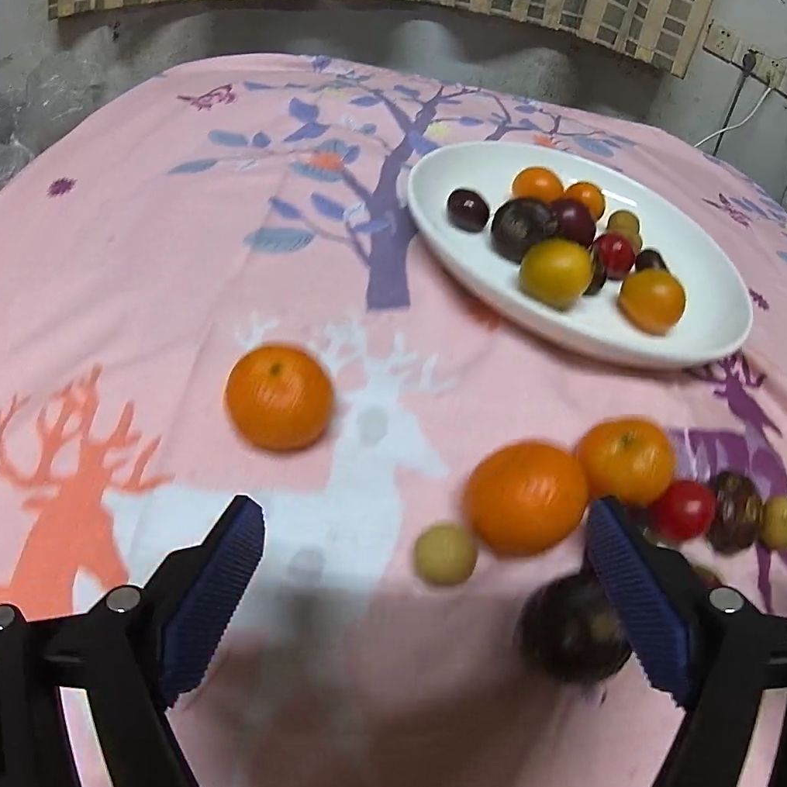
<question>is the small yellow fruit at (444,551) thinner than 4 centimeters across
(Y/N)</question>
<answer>Y</answer>
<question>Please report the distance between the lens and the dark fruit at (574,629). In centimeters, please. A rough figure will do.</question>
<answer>about 14 centimeters</answer>
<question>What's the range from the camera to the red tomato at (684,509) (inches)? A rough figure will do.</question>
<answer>about 7 inches</answer>
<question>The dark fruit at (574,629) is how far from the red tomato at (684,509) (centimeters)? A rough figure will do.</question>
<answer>about 7 centimeters</answer>
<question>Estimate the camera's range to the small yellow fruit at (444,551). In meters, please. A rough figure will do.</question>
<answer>about 0.16 meters</answer>
